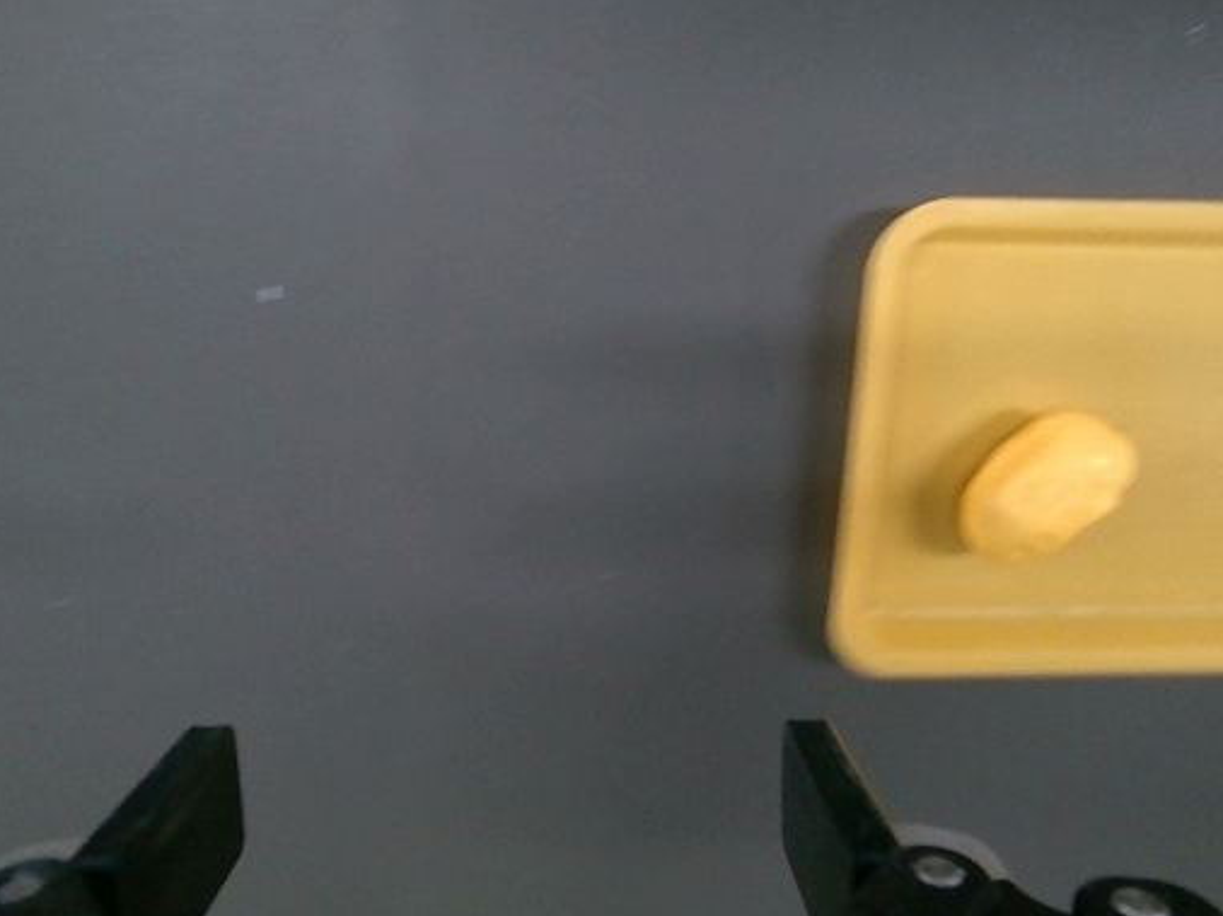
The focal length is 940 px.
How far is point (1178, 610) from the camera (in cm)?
55.3
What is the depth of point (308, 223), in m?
0.471
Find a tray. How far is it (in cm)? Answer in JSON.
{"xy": [1146, 300], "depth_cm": 49.8}
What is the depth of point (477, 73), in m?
0.454
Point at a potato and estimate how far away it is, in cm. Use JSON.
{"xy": [1045, 482], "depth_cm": 47.5}
